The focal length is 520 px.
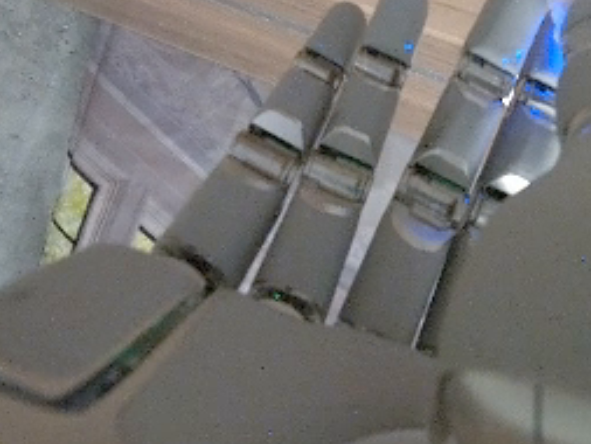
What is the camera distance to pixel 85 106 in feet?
2.68

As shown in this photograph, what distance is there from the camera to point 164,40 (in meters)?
0.76

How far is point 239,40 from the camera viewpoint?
58.0 cm

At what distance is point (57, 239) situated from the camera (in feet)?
2.74

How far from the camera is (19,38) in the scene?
823mm

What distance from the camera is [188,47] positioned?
735 millimetres

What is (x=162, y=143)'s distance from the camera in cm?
76.8

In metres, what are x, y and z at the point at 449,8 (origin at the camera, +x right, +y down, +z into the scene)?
(0.091, -0.116, 0.290)

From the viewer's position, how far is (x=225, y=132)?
0.74 meters

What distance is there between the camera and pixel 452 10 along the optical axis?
0.29 m
